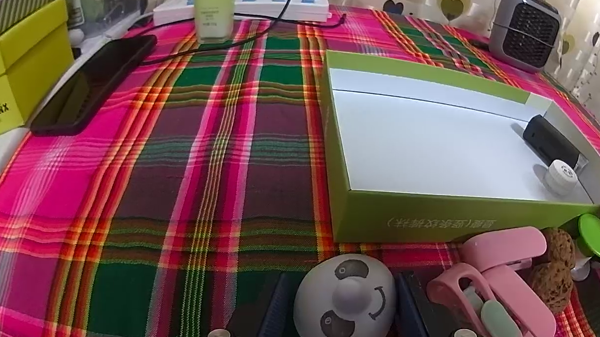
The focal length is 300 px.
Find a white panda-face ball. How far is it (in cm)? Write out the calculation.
Position in the image: (343, 307)
Opposite edges: (294, 304), (395, 310)
Size in the image = sqrt((395 - 294)^2 + (310 - 304)^2) = 101 px
Real size: about 3.7 cm
Distance from the camera = focal length * real size / size in the image = 300 * 3.7 / 101 = 11.0 cm
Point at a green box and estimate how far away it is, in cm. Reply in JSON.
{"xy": [429, 158], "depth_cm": 19.6}
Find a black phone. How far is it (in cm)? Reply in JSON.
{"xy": [122, 60], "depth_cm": 21.4}
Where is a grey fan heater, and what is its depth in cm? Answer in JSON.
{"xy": [527, 22], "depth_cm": 34.6}
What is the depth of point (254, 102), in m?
0.207
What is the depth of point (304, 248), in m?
0.138
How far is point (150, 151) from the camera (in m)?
0.163
